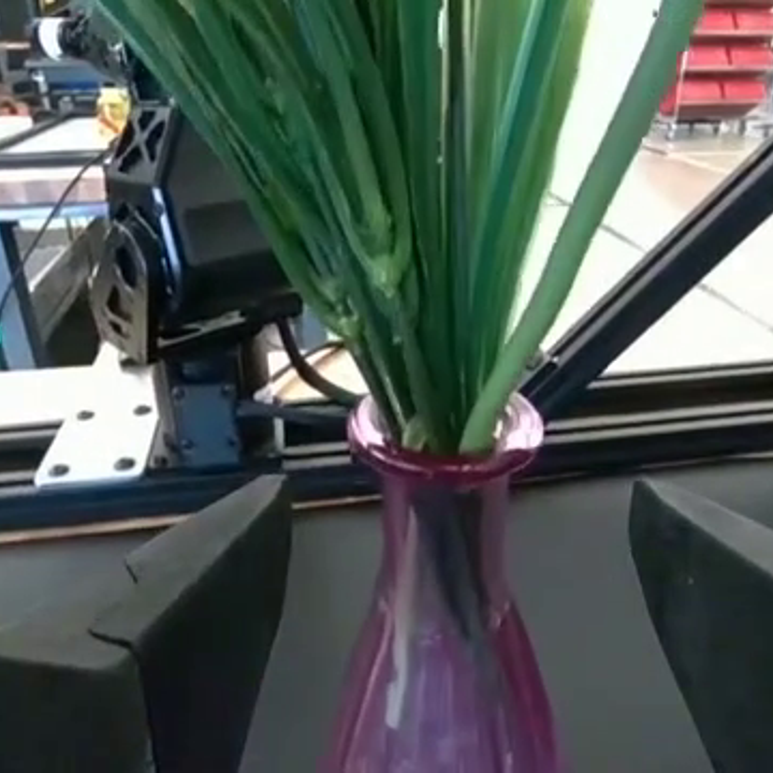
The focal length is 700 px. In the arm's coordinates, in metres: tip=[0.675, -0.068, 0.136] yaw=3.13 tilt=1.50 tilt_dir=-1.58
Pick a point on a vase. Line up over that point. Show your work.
Vase: pixel (479, 686)
Going straight down, the gripper lands at: (469, 637)
Gap right in the image ≈ 0.002 m
Gap up in the image ≈ 0.002 m
Image right, in the arm's axes = (cos(yaw), sin(yaw)) = (cos(3.13), sin(3.13)) = (-1.000, 0.012)
Image up, in the arm's axes = (-sin(yaw), cos(yaw)) = (-0.012, -1.000)
Move = gap right × image right + gap up × image up = 0.002 × (-1.000, 0.012) + 0.002 × (-0.012, -1.000) = (-0.002, -0.002) m
Goal = tip + move = (0.675, -0.068) + (-0.002, -0.002) = (0.673, -0.070) m
Distance to move = √((-0.002)² + (-0.002)²) = 0.003 m
Lined up before moving (within 0.02 m)? 0.003 < 0.02, so yes
